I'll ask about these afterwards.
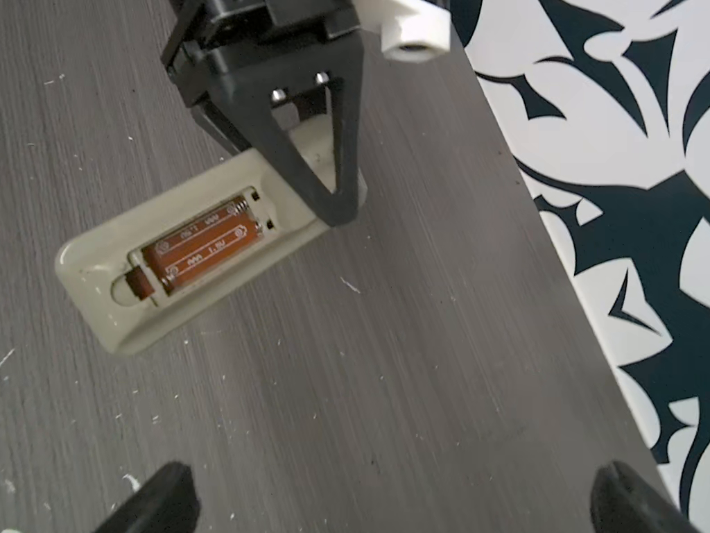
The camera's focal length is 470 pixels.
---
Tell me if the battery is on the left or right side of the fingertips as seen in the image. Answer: left
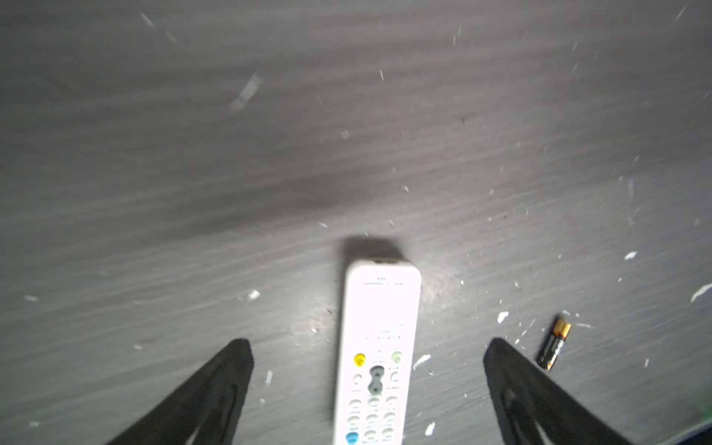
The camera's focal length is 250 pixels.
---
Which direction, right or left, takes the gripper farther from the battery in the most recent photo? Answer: left
